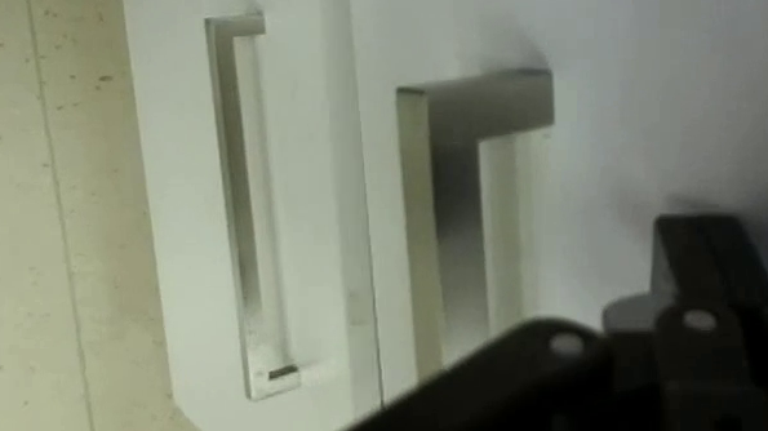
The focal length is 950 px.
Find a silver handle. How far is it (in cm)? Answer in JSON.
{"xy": [231, 32], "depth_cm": 58.4}
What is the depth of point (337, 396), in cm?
59.3
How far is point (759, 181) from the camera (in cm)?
16.7
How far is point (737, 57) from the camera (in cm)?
16.8
